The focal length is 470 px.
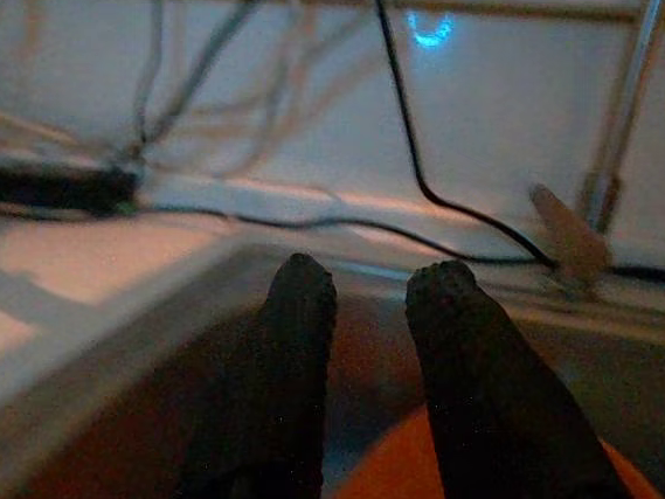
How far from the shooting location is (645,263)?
362mm

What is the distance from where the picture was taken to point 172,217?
418mm

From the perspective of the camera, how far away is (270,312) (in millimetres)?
83

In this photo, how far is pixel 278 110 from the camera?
1.330 ft

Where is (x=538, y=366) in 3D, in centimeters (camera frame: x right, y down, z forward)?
(3.0, 1.7, 6.7)

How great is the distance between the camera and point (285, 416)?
62 mm

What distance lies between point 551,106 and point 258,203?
0.844 feet

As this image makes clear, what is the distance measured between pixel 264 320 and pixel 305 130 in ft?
1.141

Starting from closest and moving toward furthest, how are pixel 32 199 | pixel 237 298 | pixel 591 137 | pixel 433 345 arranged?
pixel 433 345 < pixel 237 298 < pixel 591 137 < pixel 32 199

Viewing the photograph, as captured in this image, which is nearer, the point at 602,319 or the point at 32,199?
the point at 602,319

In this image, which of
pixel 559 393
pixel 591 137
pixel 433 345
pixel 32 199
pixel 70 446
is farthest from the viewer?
pixel 32 199

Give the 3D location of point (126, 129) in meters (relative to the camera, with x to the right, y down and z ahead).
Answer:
(-0.193, -0.113, 0.437)

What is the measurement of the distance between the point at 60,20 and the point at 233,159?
20.3 centimetres

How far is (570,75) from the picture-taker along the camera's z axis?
343 millimetres

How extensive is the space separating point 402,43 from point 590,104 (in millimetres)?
151

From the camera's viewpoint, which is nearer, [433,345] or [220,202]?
[433,345]

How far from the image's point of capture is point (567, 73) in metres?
0.343

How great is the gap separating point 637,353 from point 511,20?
24.8 centimetres

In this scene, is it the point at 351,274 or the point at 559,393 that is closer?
the point at 559,393

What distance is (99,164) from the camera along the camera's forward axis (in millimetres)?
454

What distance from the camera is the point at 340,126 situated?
1.309ft

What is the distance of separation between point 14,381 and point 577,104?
0.392 m

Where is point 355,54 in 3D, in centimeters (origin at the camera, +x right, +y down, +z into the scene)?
(1.9, -15.9, 37.4)
